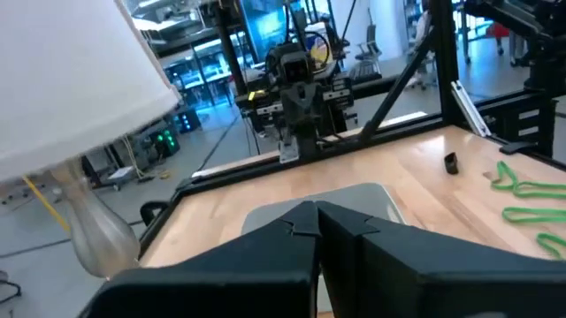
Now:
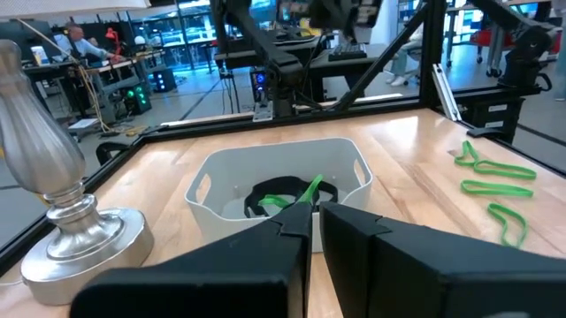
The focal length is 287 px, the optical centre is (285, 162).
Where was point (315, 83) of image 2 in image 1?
[334, 112]
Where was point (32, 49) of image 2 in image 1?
hidden
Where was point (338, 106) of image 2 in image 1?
[361, 137]
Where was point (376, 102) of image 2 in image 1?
[398, 125]
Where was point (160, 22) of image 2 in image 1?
[179, 67]
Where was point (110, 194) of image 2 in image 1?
[159, 254]
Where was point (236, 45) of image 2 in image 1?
[253, 86]
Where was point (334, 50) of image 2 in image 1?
[349, 74]
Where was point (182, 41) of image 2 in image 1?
[201, 81]
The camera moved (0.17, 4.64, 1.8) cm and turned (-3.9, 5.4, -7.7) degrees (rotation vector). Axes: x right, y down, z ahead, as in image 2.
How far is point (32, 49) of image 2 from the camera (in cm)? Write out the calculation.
Same point in image 1: hidden, so can't triangulate
Depth ≈ 333.9 cm
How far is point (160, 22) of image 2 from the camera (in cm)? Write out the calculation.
Same point in image 1: (179, 67)
Lens distortion: small
With the camera's turn undone = (179, 67) rotated by (3.9, -5.4, 7.7) degrees = (160, 24)
Shift in y = 24 - 22 = 2 px, too small to triangulate
Depth ≈ 405.0 cm
